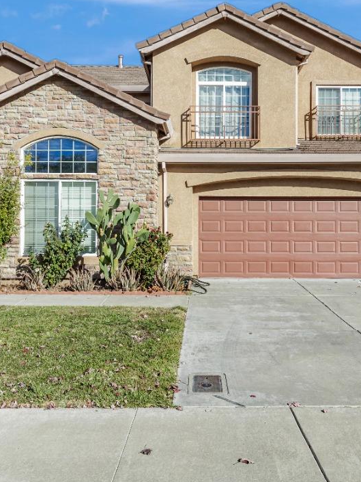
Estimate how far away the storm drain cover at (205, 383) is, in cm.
639.8
